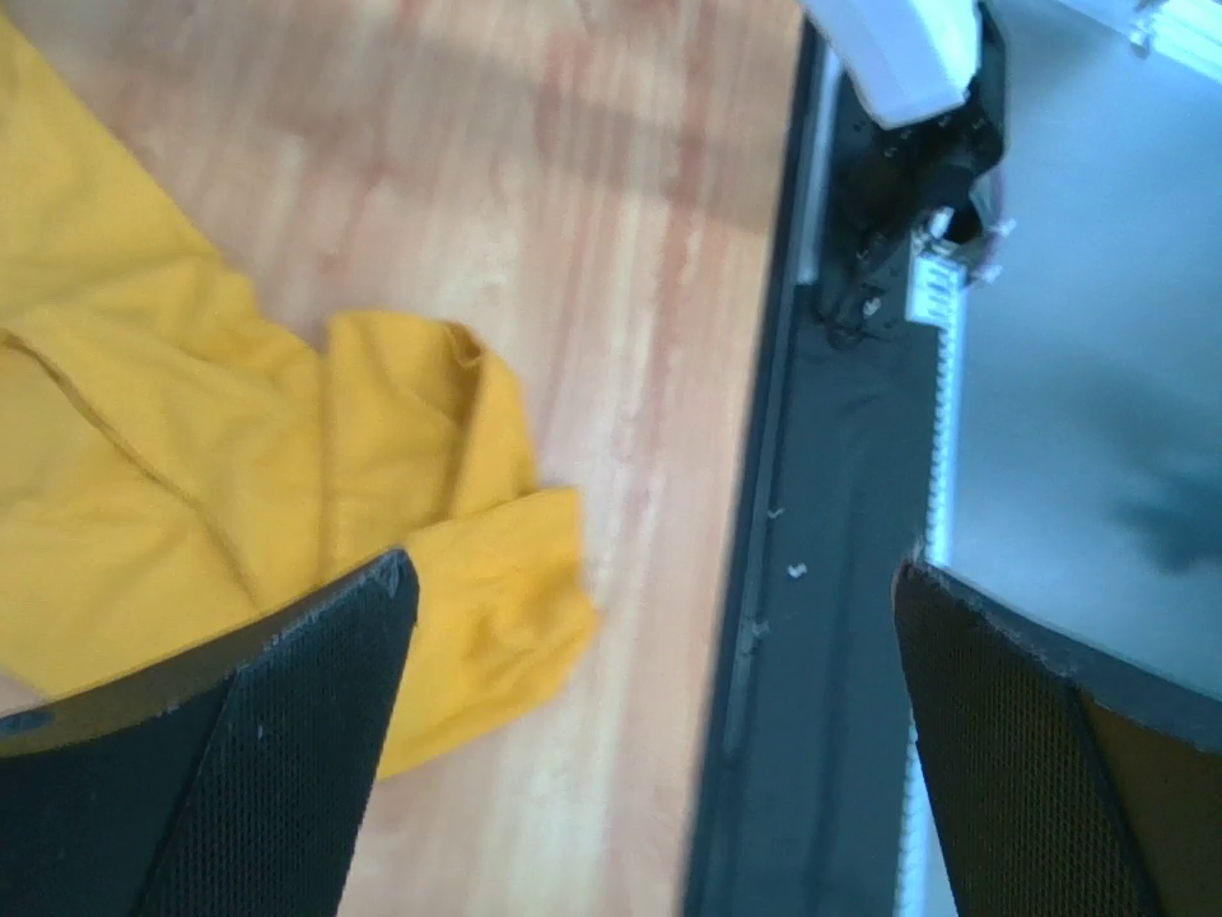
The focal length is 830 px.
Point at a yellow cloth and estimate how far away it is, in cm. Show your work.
Location: (119, 469)
Edge pixels: (7, 672), (259, 313)
Span in the image = √((259 - 7)² + (672 - 313)²) = 439 px
True span ≈ 20.7 cm
Depth = focal length × true span / span in the image = 830 × 20.7 / 439 = 39.1 cm
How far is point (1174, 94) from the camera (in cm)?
71.2
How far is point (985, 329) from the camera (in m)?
0.595
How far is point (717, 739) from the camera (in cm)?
48.2
